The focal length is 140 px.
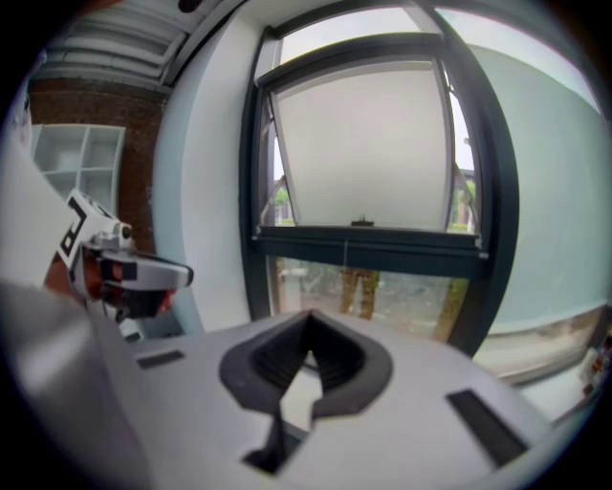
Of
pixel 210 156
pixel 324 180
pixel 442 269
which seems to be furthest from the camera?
pixel 324 180

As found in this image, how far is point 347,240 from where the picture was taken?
1.415 feet

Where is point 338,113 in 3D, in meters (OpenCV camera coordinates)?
(0.134, -0.580, 0.520)

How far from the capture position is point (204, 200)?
17.89 inches

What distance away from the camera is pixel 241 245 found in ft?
2.039

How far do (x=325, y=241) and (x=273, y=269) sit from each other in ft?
1.407

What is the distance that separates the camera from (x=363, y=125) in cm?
50.6

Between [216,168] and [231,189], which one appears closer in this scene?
[216,168]

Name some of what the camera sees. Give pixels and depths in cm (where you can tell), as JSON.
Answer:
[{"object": "white roller blind", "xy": [363, 144], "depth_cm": 54.6}, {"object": "dark crossbar", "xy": [420, 241], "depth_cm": 33.8}, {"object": "window", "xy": [488, 190]}, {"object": "thin pull cord", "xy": [345, 255]}]

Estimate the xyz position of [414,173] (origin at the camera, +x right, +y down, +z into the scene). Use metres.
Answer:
(0.453, -0.292, 0.507)

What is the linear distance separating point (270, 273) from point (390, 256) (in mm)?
596

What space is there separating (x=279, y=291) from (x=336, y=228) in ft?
1.924

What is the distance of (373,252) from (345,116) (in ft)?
1.979

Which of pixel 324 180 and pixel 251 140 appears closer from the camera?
pixel 251 140

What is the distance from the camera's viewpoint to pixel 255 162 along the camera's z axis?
55.9 cm

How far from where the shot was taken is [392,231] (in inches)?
14.56

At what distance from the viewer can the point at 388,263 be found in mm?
391

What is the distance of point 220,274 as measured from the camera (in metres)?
0.537
